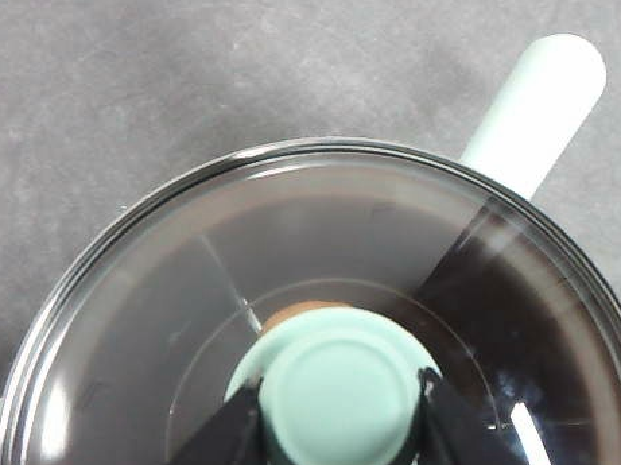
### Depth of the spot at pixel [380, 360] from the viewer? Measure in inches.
~4.2 in

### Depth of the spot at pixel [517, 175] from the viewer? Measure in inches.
~7.8 in

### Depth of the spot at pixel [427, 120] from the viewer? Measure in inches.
~13.5 in

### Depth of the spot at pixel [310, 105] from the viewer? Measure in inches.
~13.7 in

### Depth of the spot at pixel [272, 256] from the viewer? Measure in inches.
~7.0 in

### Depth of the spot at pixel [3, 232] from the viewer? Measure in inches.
~12.9 in

